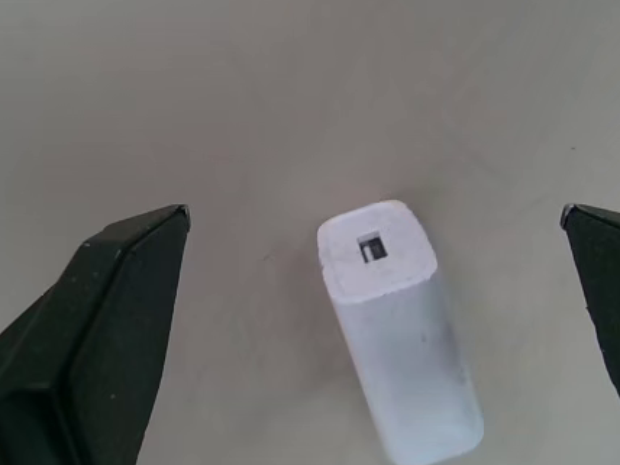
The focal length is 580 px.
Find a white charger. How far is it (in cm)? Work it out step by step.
Position in the image: (377, 260)
Endpoints: (360, 208), (443, 458)
Size in pixels = sqrt((443 - 360)**2 + (458 - 208)**2) = 263 px
Physical size ~ 6.0 cm
Depth = focal length * physical size / size in pixels = 580 * 6.0 / 263 = 13.2 cm
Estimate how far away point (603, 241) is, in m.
0.09
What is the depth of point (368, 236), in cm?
12.6
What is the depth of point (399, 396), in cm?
12.5
